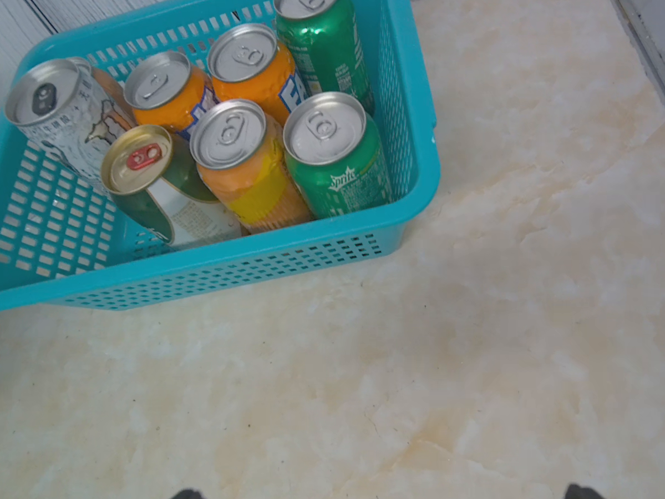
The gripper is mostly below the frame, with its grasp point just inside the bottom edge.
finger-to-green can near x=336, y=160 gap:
6.9 inches
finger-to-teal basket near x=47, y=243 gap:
14.3 inches
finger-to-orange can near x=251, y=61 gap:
10.9 inches
